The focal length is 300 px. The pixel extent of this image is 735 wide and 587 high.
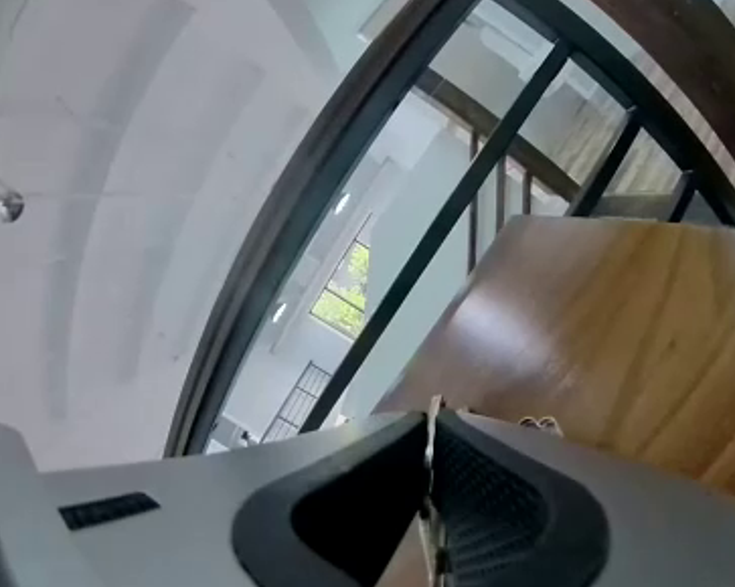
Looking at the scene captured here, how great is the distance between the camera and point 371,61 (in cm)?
38.0

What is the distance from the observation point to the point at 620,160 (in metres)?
0.38

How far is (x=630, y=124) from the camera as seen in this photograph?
1.182 ft

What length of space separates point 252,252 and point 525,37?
583 millimetres

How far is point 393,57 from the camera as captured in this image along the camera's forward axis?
37.5 centimetres

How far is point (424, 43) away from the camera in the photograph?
14.55 inches

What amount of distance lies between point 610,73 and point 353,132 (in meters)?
0.45

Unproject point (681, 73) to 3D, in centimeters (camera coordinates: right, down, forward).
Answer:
(69.4, -50.7, 36.6)

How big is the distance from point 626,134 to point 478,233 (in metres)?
1.52

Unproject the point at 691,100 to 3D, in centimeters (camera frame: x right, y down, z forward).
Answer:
(76.7, -47.2, 39.9)

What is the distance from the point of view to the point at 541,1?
32.3 centimetres

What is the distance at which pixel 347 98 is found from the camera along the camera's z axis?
398 millimetres

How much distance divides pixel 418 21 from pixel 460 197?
0.28 metres

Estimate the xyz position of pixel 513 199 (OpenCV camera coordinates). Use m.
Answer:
(0.942, -0.619, 1.798)

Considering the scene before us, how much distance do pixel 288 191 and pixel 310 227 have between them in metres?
0.06

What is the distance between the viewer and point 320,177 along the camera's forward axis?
43.8 centimetres

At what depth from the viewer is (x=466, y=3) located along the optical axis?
34.4cm

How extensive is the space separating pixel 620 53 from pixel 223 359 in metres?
0.88
